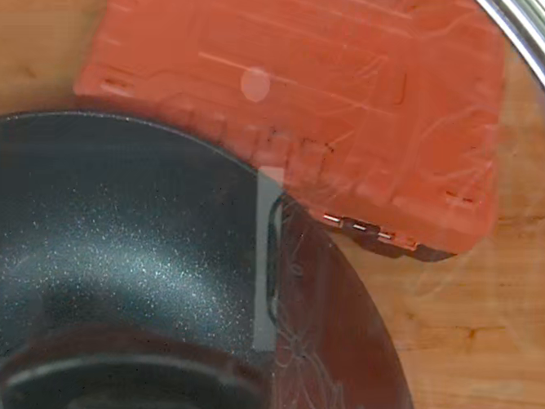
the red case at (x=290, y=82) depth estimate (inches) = 14.7
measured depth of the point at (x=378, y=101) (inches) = 15.3
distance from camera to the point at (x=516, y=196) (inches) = 18.4
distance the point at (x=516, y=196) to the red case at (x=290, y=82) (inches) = 7.8
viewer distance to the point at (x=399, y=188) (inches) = 14.3
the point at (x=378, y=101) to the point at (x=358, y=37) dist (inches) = 1.9
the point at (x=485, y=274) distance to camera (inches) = 16.9
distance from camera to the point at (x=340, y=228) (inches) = 15.0
